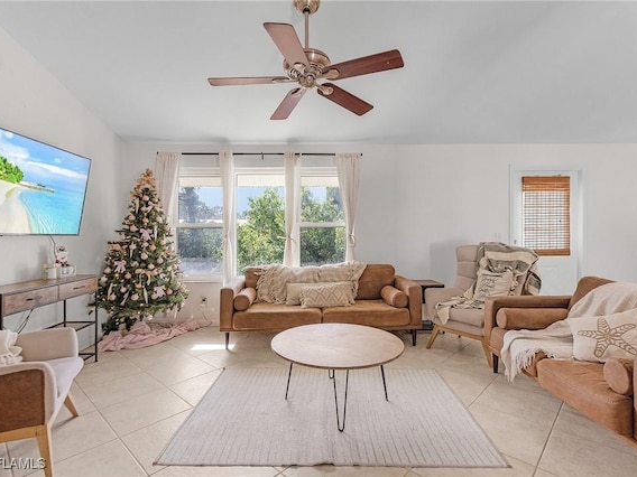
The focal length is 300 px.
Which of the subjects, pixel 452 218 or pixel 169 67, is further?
pixel 452 218

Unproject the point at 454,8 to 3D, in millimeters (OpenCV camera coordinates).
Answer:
(995, -1677, 2175)

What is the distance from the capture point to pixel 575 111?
11.0 ft

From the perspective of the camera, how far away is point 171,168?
4.14 metres

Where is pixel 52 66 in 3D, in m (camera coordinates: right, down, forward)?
(-2.40, -1.56, 2.81)

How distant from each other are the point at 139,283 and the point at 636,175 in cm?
656

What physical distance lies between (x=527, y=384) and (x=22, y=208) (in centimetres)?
430

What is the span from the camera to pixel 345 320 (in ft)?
10.3

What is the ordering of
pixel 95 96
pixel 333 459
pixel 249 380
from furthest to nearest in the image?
pixel 95 96 > pixel 249 380 > pixel 333 459

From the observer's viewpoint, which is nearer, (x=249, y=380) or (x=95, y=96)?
(x=249, y=380)

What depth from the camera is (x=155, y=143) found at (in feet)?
13.8

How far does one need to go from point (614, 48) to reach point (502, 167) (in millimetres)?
1713

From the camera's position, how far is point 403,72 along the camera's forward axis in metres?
2.80

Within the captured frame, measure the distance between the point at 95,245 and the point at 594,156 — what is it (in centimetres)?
657

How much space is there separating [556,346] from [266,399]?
2.07 meters

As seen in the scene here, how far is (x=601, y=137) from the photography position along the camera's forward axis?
12.7 ft

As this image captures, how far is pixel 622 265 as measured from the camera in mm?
4031

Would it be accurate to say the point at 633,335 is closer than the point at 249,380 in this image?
Yes

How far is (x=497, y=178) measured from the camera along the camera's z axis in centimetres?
415

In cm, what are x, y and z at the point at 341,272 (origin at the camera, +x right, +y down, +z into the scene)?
(29, 42, 373)

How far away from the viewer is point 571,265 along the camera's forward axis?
414 cm

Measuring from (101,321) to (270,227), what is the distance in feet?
7.62

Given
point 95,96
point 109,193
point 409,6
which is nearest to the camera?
point 409,6
